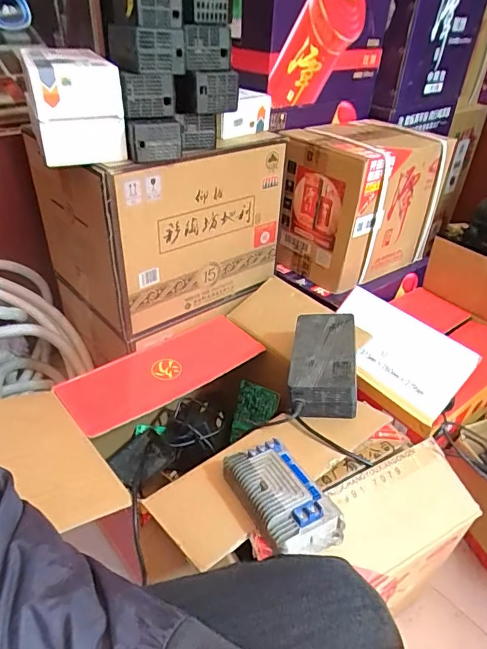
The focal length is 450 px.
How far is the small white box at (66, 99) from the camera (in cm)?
68.4
